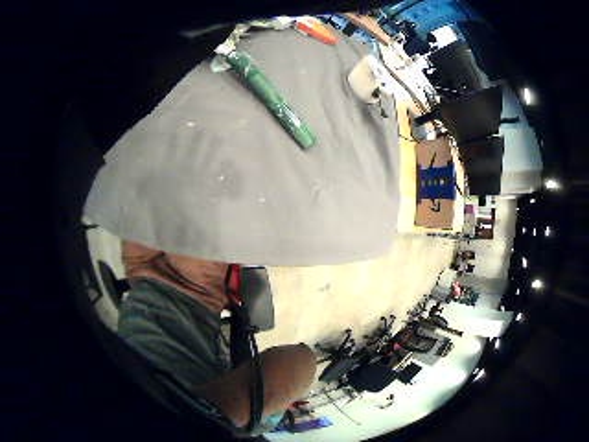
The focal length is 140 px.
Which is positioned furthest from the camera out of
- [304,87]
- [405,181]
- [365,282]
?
[365,282]

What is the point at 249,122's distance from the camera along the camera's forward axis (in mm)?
216

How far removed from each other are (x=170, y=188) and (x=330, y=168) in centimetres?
28.1

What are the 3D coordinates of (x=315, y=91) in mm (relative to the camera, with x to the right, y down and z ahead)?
(41, -245, 264)

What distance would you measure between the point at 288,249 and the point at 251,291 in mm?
250

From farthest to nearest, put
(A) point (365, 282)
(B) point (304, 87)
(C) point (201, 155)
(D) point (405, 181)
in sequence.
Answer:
(A) point (365, 282), (D) point (405, 181), (B) point (304, 87), (C) point (201, 155)

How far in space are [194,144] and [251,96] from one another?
0.133 metres

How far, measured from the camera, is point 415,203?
1.590 ft

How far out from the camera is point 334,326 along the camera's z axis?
3.769 feet

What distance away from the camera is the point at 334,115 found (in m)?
0.281

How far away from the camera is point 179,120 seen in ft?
0.540

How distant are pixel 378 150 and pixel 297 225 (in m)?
0.292

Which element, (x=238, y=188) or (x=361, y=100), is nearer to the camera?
(x=238, y=188)

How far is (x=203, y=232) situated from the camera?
18.6 centimetres

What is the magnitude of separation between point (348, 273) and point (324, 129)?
1.329 m

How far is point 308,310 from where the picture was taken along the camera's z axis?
1.023m

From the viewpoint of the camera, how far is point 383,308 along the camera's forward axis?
4.714 feet

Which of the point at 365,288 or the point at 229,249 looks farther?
the point at 365,288

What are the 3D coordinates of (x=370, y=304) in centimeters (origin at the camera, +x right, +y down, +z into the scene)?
(88.1, 124.3, 133.7)

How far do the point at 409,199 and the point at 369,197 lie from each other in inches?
12.06

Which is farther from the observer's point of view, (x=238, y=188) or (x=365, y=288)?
(x=365, y=288)

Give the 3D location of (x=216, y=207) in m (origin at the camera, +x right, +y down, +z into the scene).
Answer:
(-0.121, 0.009, 0.195)

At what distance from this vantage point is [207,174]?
189 millimetres
